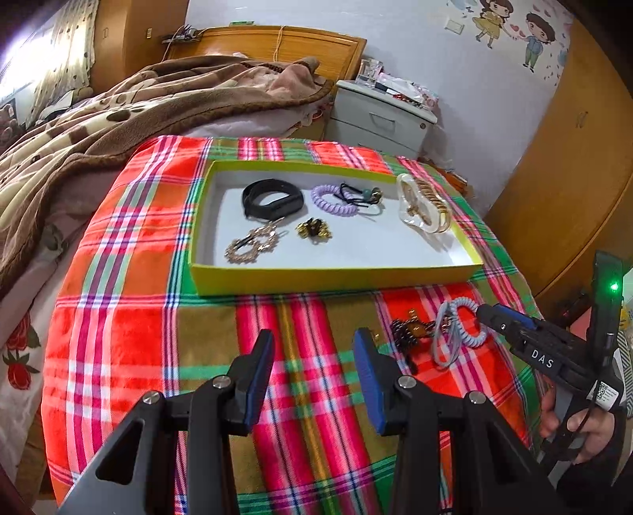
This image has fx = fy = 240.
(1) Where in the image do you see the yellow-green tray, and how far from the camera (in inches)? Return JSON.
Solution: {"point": [336, 277], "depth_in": 7}
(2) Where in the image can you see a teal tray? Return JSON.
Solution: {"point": null}
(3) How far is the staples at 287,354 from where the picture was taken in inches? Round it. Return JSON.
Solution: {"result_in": null}
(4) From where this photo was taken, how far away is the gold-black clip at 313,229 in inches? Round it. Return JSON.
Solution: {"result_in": 8}
